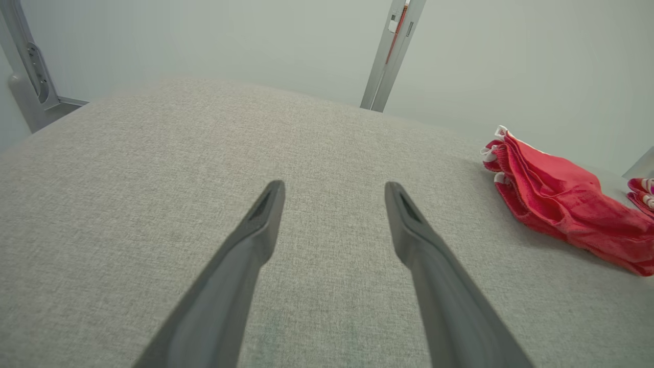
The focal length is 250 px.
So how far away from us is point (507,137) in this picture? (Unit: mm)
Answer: ~291 mm.
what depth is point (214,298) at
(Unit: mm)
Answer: ~60 mm.
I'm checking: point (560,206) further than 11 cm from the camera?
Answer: Yep.
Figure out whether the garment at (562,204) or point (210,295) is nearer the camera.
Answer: Point (210,295).
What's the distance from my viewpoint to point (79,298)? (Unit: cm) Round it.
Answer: ~14 cm.
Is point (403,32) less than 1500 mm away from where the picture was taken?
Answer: Yep.
